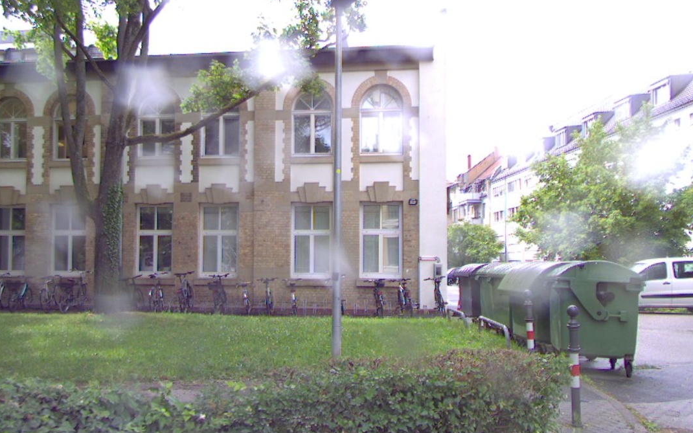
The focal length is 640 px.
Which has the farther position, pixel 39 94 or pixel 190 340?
pixel 39 94

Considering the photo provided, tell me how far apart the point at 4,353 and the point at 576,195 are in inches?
1188

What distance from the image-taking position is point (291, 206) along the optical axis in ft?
65.5

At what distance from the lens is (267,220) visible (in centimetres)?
1954

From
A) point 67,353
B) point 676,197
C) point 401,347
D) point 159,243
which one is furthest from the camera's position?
point 676,197

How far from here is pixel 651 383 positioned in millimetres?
8136

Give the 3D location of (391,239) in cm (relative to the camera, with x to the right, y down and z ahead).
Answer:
(135, 68, 2032)

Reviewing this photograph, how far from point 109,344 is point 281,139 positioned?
12.0 meters

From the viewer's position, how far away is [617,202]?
33842 mm

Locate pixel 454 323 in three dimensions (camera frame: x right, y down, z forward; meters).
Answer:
(2.05, 2.02, 12.82)

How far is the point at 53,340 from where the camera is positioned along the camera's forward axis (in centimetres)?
875

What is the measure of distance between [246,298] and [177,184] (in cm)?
420

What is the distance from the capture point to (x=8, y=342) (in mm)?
8796

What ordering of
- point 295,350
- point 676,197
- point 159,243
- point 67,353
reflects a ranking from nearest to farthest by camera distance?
point 67,353 < point 295,350 < point 159,243 < point 676,197

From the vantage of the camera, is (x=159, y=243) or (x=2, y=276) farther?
(x=159, y=243)

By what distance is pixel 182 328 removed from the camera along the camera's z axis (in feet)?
35.3

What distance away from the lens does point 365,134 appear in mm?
20498

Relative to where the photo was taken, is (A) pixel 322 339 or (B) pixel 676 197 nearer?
(A) pixel 322 339

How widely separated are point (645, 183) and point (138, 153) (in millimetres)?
22645

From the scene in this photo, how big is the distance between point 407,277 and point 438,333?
673cm

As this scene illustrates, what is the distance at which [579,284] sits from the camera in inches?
349

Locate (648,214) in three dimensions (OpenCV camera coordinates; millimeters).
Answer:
(13532, -47, 31492)

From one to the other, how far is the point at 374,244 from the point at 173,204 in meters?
6.41
